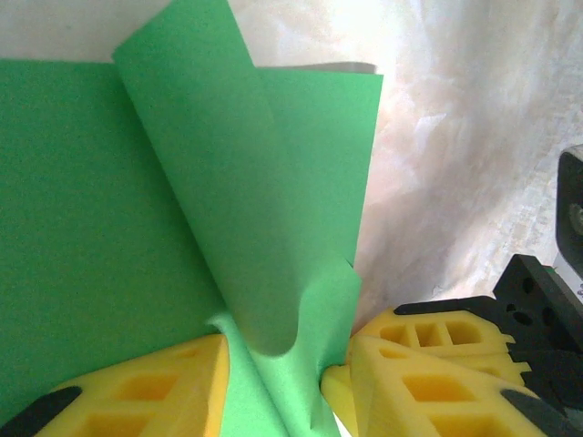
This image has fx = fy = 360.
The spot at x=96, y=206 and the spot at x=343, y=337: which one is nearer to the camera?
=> The spot at x=96, y=206.
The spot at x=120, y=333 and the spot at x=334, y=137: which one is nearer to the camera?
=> The spot at x=120, y=333.
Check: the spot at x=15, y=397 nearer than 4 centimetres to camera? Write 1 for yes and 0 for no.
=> 0
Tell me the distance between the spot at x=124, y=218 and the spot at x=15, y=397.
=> 3.6 centimetres.
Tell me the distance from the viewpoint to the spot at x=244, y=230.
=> 7.7 centimetres.
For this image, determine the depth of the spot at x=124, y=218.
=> 6.4 centimetres.
